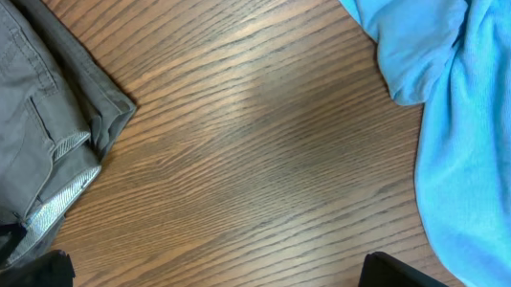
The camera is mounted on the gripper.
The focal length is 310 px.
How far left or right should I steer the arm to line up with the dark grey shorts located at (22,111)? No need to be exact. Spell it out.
left by nineteen centimetres
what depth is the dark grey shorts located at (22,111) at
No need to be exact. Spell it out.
thirty-one centimetres
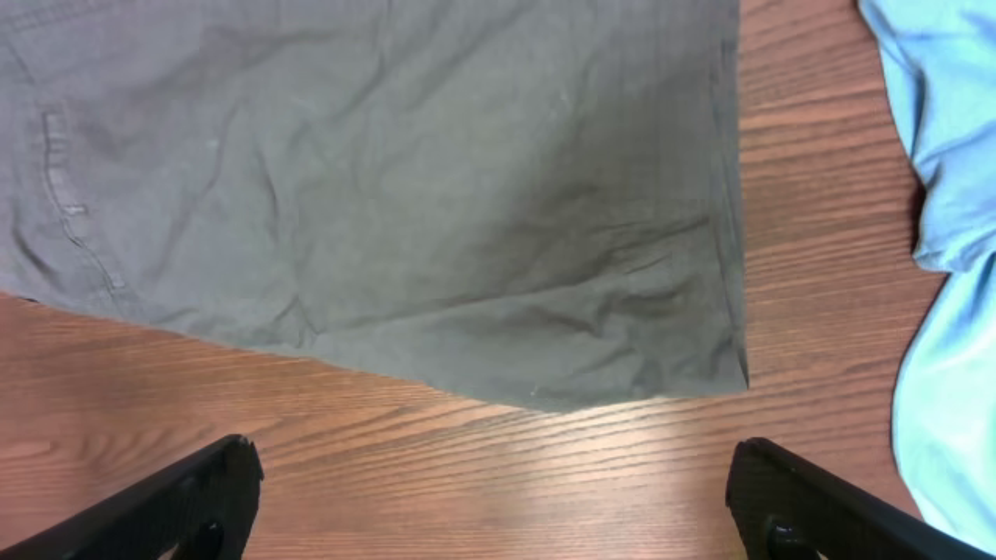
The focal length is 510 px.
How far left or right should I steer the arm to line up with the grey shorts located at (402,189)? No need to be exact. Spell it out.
left by six centimetres
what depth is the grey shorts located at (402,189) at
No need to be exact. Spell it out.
thirty-three centimetres
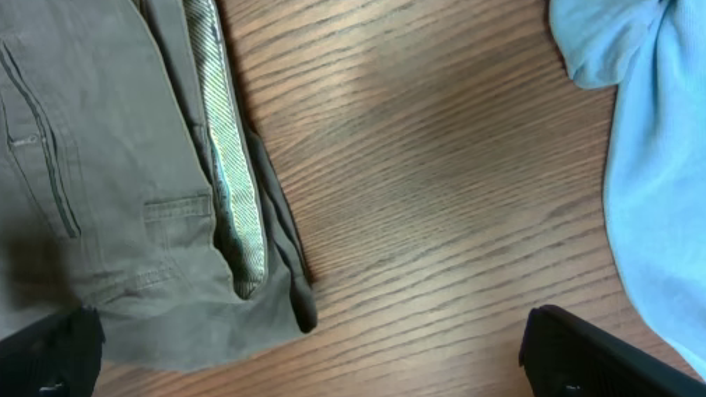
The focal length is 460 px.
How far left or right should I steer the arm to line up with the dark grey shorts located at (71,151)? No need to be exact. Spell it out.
left by sixteen centimetres
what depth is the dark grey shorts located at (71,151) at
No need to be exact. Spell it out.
thirty centimetres
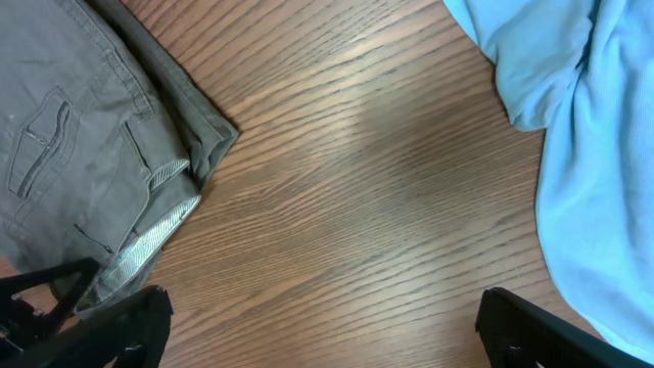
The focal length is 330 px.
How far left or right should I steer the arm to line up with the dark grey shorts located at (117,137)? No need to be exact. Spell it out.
left by nineteen centimetres
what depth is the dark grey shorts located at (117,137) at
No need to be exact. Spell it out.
thirty-one centimetres
